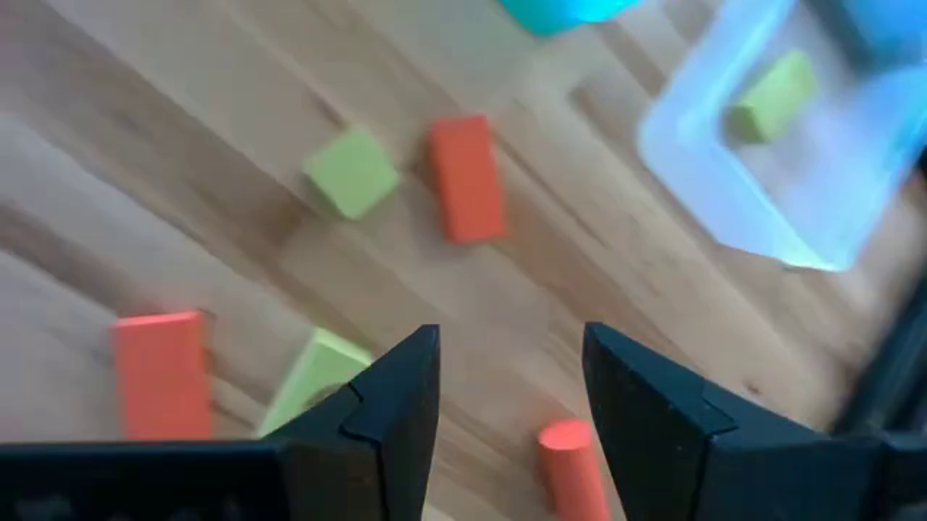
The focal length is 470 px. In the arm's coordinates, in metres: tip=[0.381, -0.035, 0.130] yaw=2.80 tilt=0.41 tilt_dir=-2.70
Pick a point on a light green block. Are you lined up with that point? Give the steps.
Light green block: at (352, 174)
Where the gripper would land: (414, 278)
Error right in the picture ≈ -0.031 m
Error up in the picture ≈ 0.049 m
Picture right, in the arm's axes = (cos(yaw), sin(yaw)) = (cos(2.80), sin(2.80)) = (-0.942, 0.335)
Picture up, in the arm's axes = (-sin(yaw), cos(yaw)) = (-0.335, -0.942)
Move = error right * picture right + error up * picture up = -0.031 * (-0.942, 0.335) + 0.049 * (-0.335, -0.942) = (0.013, -0.057) m
New position = tip + move = (0.381, -0.035) + (0.013, -0.057) = (0.394, -0.092) m
Distance to move = sqrt(0.013^2 + (-0.057)^2) = 0.058 m
Lined up (within 0.02 m)? 0.058 >= 0.02, so no
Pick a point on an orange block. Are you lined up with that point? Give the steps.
Orange block: at (160, 340)
Where the gripper would land: (414, 278)
Error right in the picture ≈ -0.112 m
Error up in the picture ≈ -0.021 m
Picture right, in the arm's axes = (cos(yaw), sin(yaw)) = (cos(2.80), sin(2.80)) = (-0.942, 0.335)
Picture up, in the arm's axes = (-sin(yaw), cos(yaw)) = (-0.335, -0.942)
Move = error right * picture right + error up * picture up = -0.112 * (-0.942, 0.335) + (-0.021) * (-0.335, -0.942) = (0.113, -0.018) m
New position = tip + move = (0.381, -0.035) + (0.113, -0.018) = (0.494, -0.053) m
Distance to move = sqrt(0.113^2 + (-0.018)^2) = 0.114 m
Lined up (within 0.02 m)? 0.114 >= 0.02, so no
